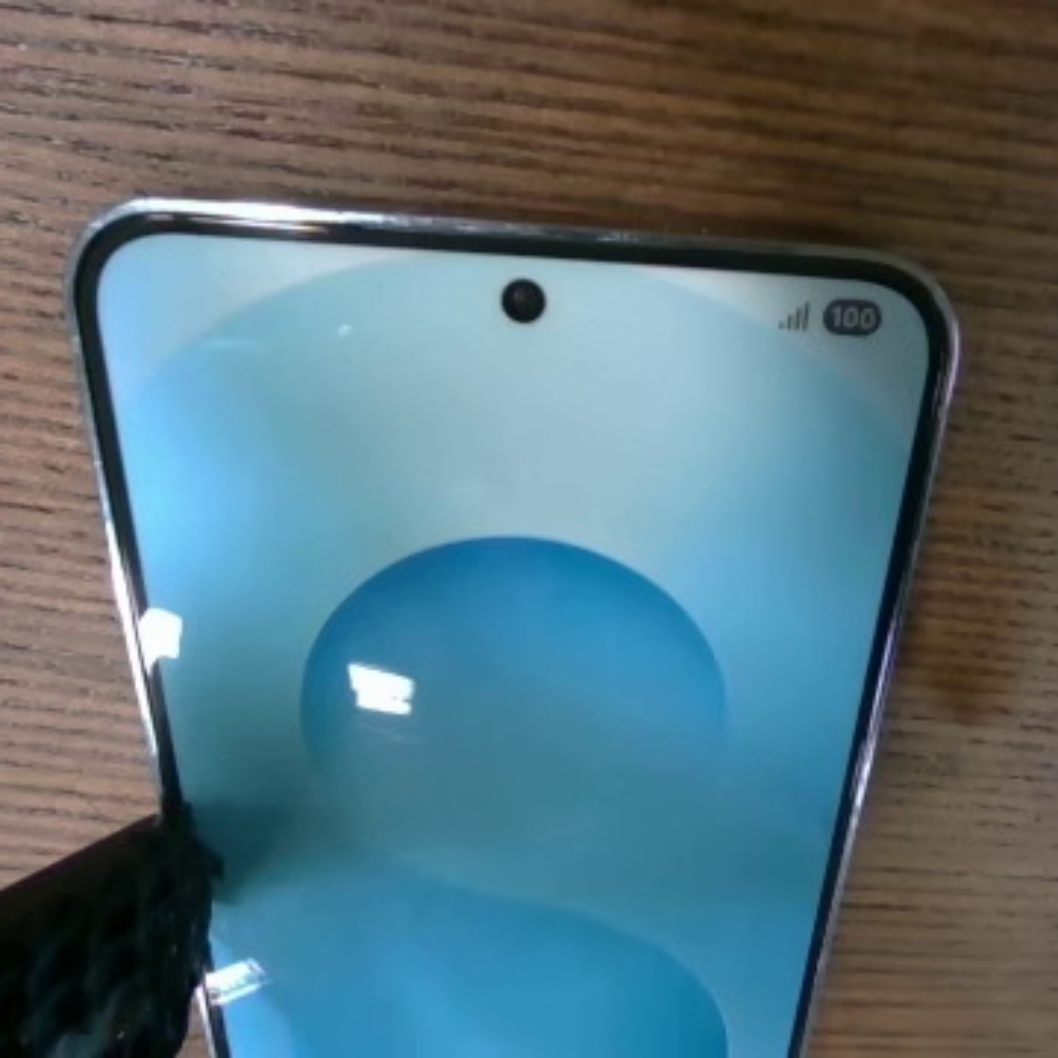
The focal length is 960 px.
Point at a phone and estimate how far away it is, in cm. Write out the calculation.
Pixel: (521, 459)
Opposite edges: (125, 624), (888, 667)
Size in pixels = sqrt((888 - 125)^2 + (667 - 624)^2) = 764 px
True size: about 7.5 cm
Depth = focal length * true size / size in pixels = 960 * 7.5 / 764 = 9.4 cm
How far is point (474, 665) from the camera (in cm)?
9.4
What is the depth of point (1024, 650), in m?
0.10
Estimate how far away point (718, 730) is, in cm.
9.9
